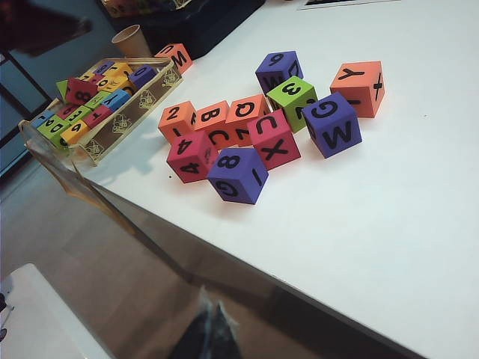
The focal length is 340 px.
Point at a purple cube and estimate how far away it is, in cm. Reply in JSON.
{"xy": [331, 119], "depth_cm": 39.7}
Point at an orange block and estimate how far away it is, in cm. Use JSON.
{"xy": [358, 81], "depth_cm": 42.1}
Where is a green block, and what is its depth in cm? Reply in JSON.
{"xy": [295, 93], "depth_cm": 46.0}
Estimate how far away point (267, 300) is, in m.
1.153
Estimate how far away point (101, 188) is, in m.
0.609
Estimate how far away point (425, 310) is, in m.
0.277
